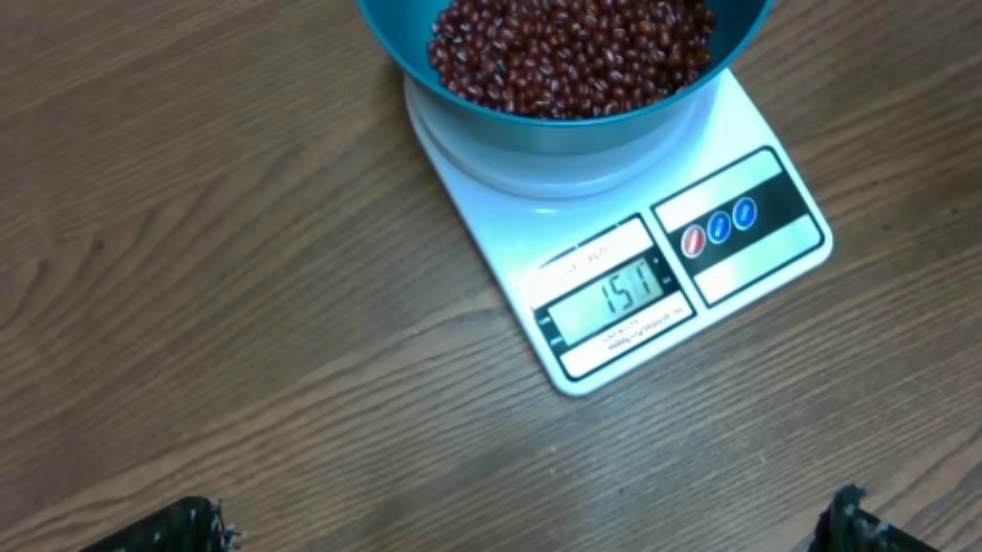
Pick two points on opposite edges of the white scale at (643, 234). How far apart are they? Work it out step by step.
Physical size: about 15.1 cm
Opposite edges: (479, 246), (748, 99)
Apparent size = sqrt((748 - 479)^2 + (246 - 99)^2) = 307 px
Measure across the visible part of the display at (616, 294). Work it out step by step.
Physical size: about 5.2 cm
Opposite edges: (556, 327), (654, 274)
Apparent size = sqrt((654 - 556)^2 + (327 - 274)^2) = 111 px
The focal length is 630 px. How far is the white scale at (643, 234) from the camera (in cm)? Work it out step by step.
Depth = focal length * physical size / apparent size = 630 * 15.1 / 307 = 31.0 cm
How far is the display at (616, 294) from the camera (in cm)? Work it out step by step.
Depth = focal length * physical size / apparent size = 630 * 5.2 / 111 = 29.5 cm
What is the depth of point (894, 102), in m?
0.328
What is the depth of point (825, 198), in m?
0.317
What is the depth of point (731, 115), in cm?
30.4
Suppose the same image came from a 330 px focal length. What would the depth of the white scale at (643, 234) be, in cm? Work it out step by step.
Depth = focal length * physical size / apparent size = 330 * 15.1 / 307 = 16.2 cm
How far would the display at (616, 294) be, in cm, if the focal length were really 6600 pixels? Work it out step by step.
Depth = focal length * physical size / apparent size = 6600 * 5.2 / 111 = 309.2 cm
